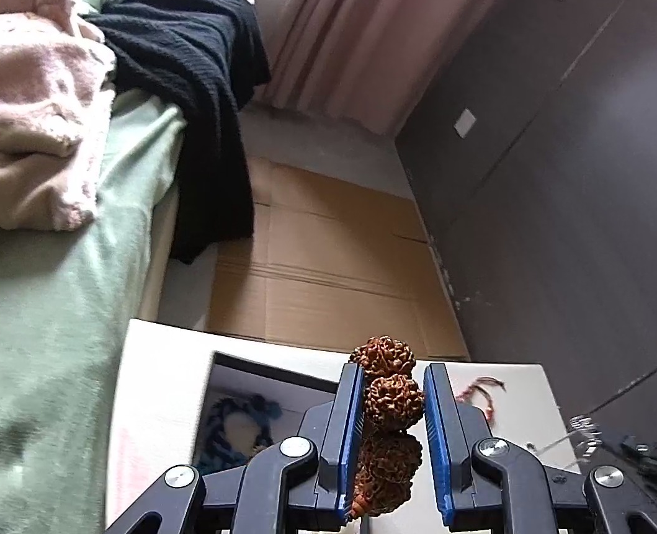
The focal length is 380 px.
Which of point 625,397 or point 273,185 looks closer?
point 625,397

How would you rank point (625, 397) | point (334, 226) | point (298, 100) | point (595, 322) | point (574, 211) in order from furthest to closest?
point (298, 100), point (334, 226), point (574, 211), point (595, 322), point (625, 397)

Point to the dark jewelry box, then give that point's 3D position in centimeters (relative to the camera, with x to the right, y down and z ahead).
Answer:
[264, 372], at (-4.2, 6.6, 23.3)

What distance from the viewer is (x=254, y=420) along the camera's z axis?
25.1cm

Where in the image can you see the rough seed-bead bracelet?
[388,399]

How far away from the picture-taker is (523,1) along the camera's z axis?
970 mm

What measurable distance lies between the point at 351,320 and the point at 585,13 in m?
1.099

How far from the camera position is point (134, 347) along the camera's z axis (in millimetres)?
254

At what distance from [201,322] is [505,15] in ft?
4.563

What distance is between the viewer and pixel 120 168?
0.366 m

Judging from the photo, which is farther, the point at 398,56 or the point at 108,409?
the point at 398,56

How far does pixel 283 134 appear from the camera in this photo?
139.2cm

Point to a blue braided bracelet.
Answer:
(237,425)

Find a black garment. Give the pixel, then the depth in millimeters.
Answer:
(190, 66), 501 millimeters

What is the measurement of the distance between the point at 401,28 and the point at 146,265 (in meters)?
1.305

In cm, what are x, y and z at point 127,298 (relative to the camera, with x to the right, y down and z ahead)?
(-18.4, 2.7, 31.3)

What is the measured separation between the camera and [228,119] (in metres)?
0.641

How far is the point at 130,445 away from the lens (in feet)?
0.683

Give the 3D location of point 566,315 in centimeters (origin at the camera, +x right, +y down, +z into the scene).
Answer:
(51.7, 10.8, 71.8)

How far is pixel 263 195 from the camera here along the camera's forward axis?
3.701 ft

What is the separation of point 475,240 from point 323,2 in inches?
38.37
